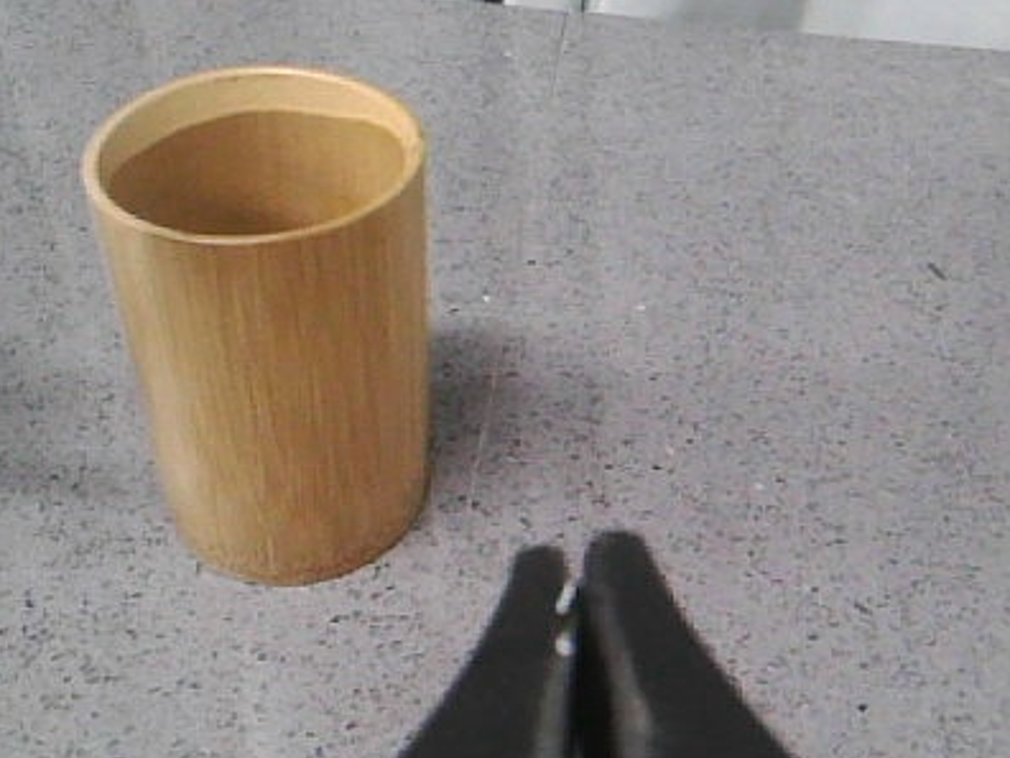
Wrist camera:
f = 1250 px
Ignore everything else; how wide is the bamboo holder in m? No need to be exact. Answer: Approx. 0.07m.
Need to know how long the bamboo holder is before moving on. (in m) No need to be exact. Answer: Approx. 0.15m.
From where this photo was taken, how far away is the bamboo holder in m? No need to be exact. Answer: Approx. 0.36m.
